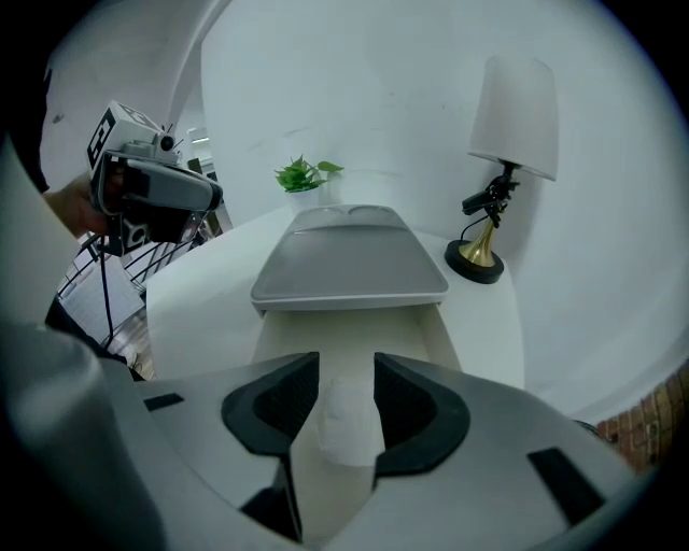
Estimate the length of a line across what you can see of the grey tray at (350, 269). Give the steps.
Actual span ~ 20.4 cm
Opposite edges: (266, 261), (429, 253)
Span in the image = sqrt((429 - 266)**2 + (261 - 253)**2) = 163 px
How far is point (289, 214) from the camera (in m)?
0.586
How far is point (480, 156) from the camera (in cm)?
24.9
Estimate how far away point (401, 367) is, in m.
0.088
